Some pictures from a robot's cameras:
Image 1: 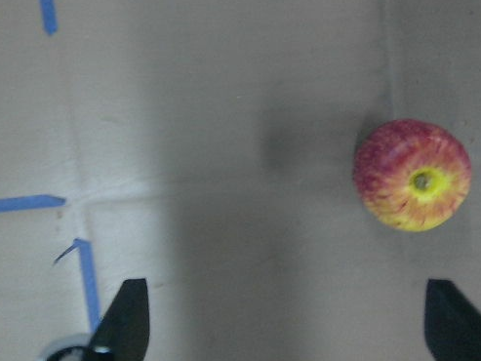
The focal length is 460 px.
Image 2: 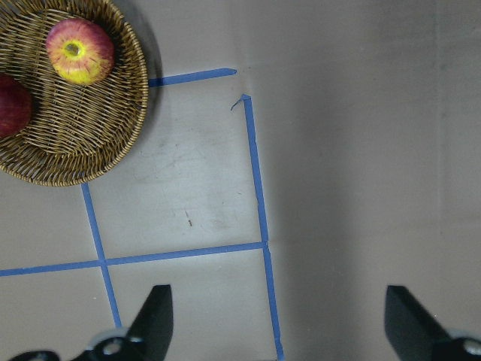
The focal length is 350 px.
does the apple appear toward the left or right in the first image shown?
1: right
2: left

1

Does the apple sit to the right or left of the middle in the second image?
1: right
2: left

2

